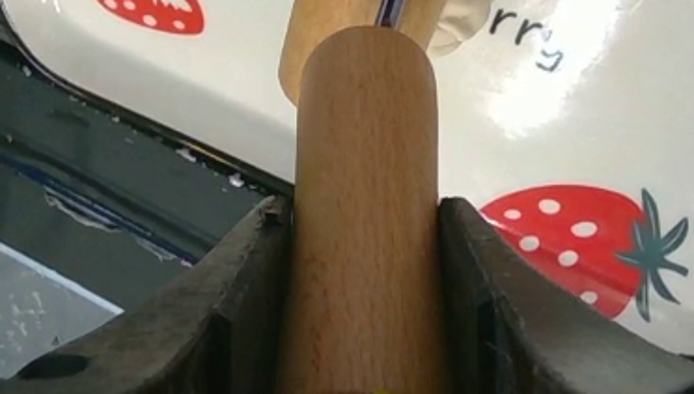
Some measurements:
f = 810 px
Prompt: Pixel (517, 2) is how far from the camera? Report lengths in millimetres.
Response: In camera coordinates, pixel (517, 2) has a depth of 279 millimetres.

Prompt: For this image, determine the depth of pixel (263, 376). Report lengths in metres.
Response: The distance between the lens and pixel (263, 376) is 0.098 metres.

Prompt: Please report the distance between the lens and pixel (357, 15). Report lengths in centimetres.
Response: From the viewpoint of this photo, pixel (357, 15) is 20.0 centimetres away.

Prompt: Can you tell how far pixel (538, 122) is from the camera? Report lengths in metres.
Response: Along the camera's viewing axis, pixel (538, 122) is 0.302 metres out.

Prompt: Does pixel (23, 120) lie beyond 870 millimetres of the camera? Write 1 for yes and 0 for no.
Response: 0

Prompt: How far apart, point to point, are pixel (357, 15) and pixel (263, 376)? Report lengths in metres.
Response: A string stretched from pixel (357, 15) to pixel (263, 376) would measure 0.122 metres.

